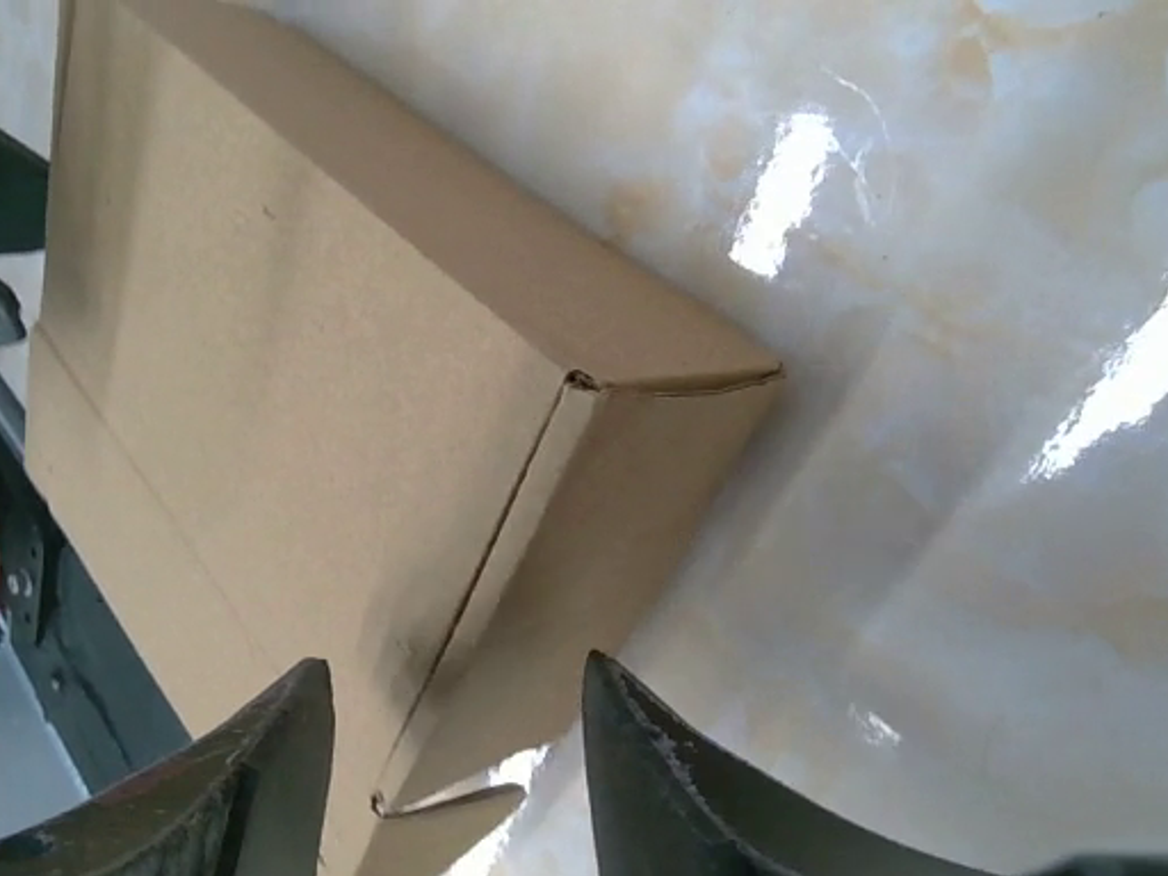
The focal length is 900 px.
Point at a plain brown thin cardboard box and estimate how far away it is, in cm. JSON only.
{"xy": [368, 420], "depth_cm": 14.8}
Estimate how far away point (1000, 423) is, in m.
0.127
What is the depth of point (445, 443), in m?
0.135
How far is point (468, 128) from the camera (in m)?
0.193
